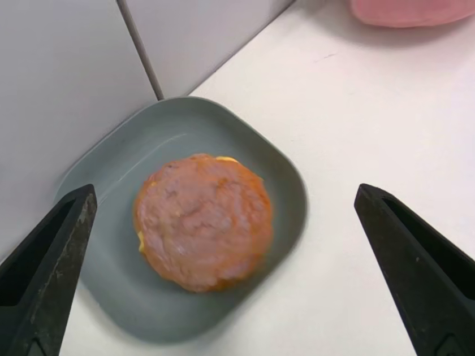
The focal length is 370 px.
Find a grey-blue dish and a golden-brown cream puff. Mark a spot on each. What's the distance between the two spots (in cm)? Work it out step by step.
Grey-blue dish: at (282, 169), depth ≈ 21.6 cm
Golden-brown cream puff: at (203, 220), depth ≈ 18.2 cm
Offset in the image plane ≈ 5.6 cm
Depth offset = 21.6 - 18.2 = 3.4 cm
Straight-line distance = sqrt(offset in the image plane^2 + depth offset^2) = sqrt(5.6^2 + 3.4^2) = 6.6 cm
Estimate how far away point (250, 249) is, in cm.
18.2
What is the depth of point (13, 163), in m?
0.204
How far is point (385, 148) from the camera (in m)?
0.237
